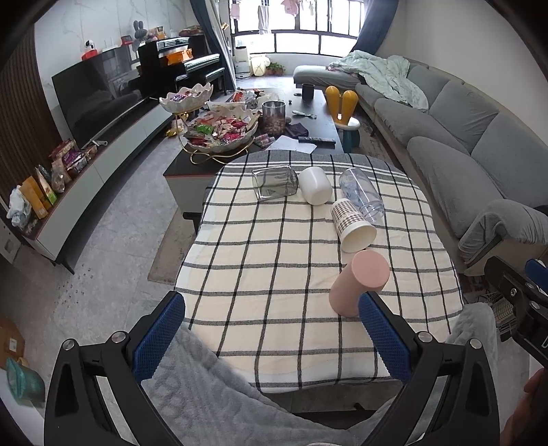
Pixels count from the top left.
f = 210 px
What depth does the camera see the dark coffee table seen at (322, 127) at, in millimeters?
That's 911 mm.

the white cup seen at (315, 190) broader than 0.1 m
No.

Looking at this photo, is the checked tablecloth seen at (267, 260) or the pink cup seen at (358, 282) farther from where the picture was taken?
It's the checked tablecloth.

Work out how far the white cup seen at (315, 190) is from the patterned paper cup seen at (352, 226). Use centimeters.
Roughly 12.0 cm in a straight line.

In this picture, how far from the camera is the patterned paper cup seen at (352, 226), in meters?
It's 0.350 m away.

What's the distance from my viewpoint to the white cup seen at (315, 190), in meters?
It's about 0.428 m away.

